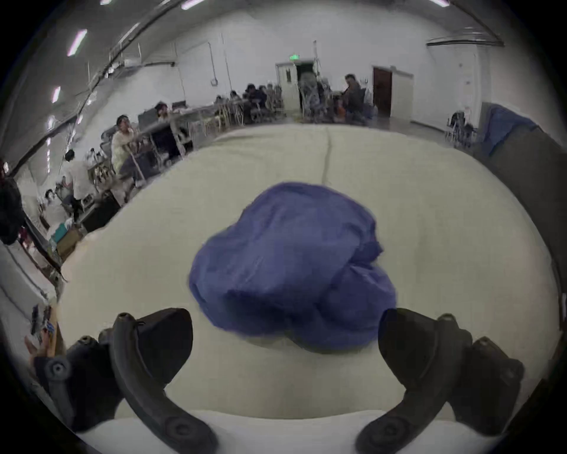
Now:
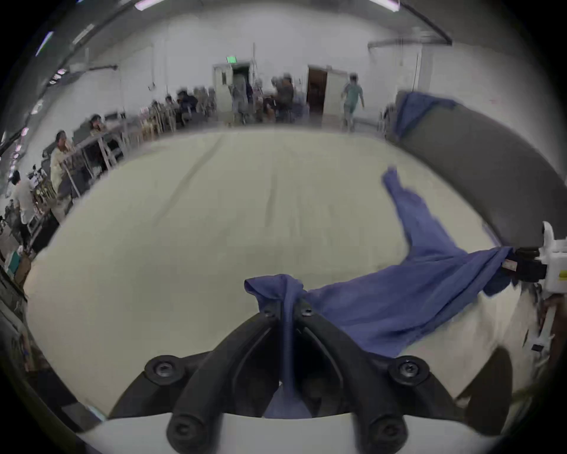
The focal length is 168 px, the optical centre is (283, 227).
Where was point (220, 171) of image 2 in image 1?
[362, 172]
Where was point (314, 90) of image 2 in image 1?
[380, 91]
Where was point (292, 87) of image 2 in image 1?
[361, 86]
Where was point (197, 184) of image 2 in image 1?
[345, 186]
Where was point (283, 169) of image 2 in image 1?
[427, 183]
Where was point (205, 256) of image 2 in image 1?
[416, 295]
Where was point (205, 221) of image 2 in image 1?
[392, 243]
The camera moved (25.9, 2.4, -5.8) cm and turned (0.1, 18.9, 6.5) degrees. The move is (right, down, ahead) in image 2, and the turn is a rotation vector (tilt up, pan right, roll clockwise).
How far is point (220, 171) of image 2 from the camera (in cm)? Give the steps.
In image 1: (362, 172)
Lens distortion: too large to triangulate
Depth ≈ 50.6 cm
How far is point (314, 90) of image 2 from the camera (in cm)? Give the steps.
In image 1: (380, 91)
Lens distortion: too large to triangulate
Depth ≈ 504.9 cm
